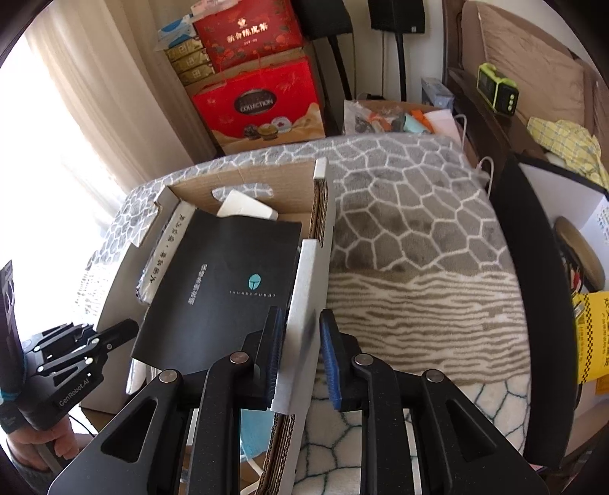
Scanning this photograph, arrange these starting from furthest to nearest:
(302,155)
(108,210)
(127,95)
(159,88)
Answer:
1. (159,88)
2. (108,210)
3. (127,95)
4. (302,155)

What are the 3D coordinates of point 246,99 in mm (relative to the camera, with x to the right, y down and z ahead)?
(-138, -403, 511)

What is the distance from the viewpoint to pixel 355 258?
191 mm

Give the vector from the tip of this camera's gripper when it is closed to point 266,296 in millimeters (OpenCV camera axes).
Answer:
(-22, -8, 18)

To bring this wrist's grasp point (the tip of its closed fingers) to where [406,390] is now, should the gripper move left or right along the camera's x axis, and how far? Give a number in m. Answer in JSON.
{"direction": "right", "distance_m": 0.036}

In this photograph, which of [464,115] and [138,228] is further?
[464,115]

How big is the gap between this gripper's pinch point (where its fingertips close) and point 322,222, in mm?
59

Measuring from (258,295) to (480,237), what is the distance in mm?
200

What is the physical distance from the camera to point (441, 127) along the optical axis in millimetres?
519

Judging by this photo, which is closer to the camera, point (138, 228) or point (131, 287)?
point (131, 287)

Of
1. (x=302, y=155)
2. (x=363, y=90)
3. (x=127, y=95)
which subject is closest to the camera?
(x=302, y=155)

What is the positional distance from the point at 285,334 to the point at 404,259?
0.405 feet

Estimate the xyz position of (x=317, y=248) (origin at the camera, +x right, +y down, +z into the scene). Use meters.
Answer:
(0.010, -0.002, 0.130)

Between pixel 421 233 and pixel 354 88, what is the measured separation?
2.473 ft

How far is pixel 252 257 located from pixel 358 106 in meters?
0.613

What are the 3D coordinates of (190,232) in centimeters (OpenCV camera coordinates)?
(-9.6, -1.8, 19.0)

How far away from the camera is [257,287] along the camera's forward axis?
0.500ft

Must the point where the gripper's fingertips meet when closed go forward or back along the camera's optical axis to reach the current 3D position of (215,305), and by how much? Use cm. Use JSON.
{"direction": "forward", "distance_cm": 1.9}

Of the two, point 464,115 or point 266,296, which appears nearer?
point 266,296

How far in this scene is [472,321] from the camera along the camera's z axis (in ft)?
0.447

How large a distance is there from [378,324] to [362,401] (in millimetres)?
101

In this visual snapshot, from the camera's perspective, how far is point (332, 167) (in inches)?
10.18

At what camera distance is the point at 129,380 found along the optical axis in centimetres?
16.0

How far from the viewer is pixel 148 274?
0.162 metres

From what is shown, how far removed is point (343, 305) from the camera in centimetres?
17.2

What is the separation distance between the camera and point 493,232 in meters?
0.166

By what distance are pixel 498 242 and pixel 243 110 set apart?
2.085 feet
